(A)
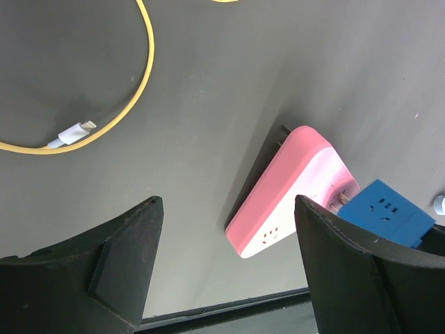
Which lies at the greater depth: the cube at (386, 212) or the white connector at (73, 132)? cube
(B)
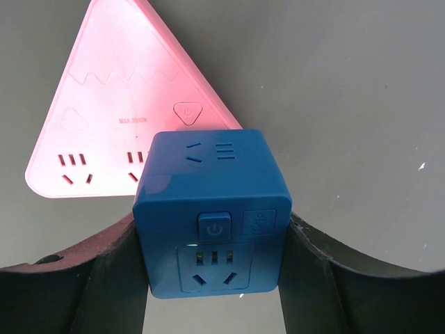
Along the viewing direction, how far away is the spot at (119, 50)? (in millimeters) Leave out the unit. 139
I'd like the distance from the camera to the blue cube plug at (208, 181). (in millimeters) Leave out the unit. 106
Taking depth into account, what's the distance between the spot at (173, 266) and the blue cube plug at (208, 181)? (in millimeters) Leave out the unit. 40
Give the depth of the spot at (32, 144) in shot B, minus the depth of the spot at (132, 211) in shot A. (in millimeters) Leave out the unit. 74
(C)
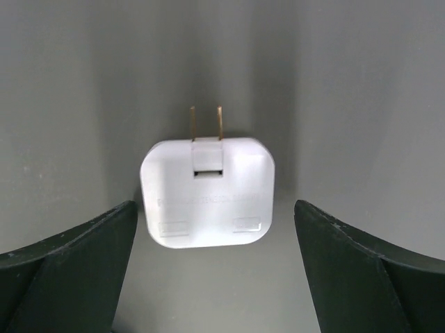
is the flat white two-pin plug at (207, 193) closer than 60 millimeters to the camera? No.
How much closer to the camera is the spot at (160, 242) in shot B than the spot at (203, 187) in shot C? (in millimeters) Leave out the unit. 27
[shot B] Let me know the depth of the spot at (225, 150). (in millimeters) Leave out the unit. 126
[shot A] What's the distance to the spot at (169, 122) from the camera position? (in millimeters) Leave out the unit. 188
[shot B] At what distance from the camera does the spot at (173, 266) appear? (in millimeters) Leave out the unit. 114
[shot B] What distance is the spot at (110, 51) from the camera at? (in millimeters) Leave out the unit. 139
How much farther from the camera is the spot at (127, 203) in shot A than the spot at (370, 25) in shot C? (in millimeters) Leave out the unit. 77
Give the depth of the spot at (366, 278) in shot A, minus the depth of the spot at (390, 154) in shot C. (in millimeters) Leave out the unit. -82
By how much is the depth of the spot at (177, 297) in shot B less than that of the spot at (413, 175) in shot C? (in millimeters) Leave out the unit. 34
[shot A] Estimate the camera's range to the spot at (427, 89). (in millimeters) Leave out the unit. 315
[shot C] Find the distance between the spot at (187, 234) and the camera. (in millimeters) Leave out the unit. 142
